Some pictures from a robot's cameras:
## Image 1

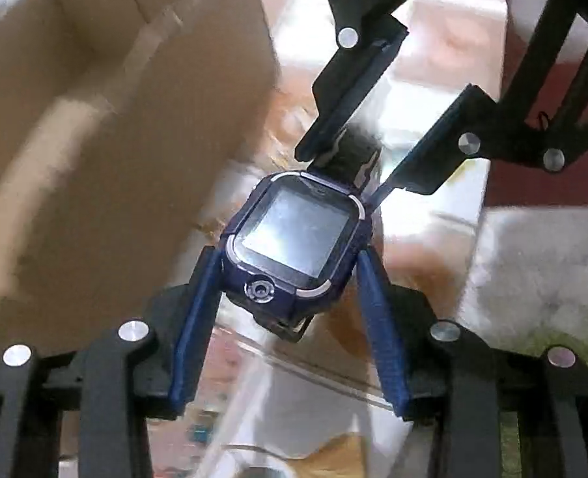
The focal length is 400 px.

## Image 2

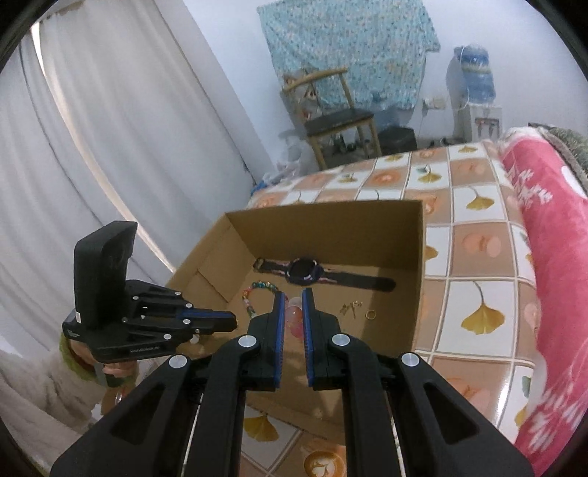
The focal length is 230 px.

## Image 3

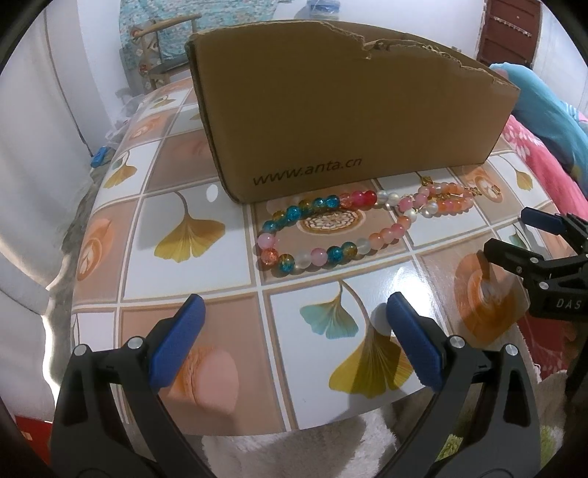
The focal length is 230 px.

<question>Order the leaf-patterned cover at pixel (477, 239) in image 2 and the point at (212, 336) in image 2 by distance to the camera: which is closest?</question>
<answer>leaf-patterned cover at pixel (477, 239) in image 2</answer>
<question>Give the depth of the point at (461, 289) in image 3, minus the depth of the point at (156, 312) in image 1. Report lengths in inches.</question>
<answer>0.8</answer>
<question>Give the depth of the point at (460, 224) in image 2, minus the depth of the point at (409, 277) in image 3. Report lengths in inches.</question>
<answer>5.6</answer>
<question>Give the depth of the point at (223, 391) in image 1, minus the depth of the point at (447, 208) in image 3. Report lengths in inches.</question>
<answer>1.9</answer>
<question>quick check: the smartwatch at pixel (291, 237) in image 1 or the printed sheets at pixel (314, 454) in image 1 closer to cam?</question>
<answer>smartwatch</answer>
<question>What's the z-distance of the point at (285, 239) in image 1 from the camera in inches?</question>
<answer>4.9</answer>
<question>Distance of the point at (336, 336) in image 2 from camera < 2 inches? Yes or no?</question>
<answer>No.</answer>
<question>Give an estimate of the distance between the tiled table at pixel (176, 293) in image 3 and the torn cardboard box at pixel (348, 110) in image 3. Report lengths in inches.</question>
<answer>5.8</answer>
